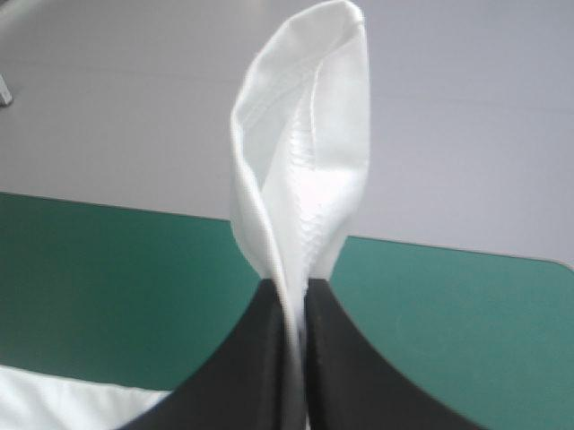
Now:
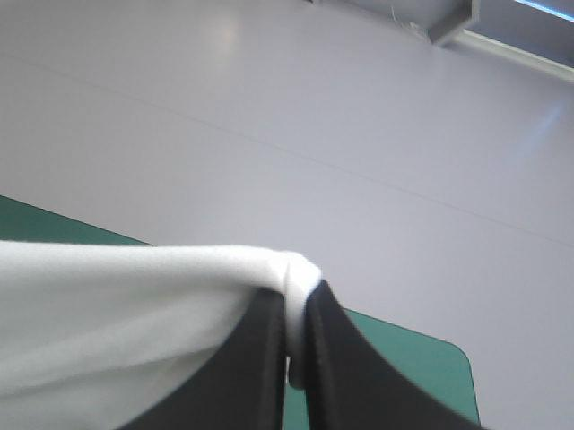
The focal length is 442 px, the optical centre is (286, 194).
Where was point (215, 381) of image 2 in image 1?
on the gripper
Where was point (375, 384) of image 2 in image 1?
on the gripper
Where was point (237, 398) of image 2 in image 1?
on the gripper
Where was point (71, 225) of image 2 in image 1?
[98, 209]
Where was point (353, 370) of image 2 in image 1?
on the gripper
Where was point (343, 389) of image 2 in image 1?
on the gripper
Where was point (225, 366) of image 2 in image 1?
on the gripper
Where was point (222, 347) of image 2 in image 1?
on the gripper
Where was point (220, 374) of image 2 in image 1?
on the gripper
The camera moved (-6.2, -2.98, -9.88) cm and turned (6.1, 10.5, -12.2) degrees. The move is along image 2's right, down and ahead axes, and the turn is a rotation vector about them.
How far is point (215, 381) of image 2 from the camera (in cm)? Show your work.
Same point in image 1: it moves with the camera, so can't triangulate
Depth ≈ 7.3 cm
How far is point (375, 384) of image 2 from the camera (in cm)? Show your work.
Same point in image 1: it moves with the camera, so can't triangulate
Depth ≈ 7.2 cm
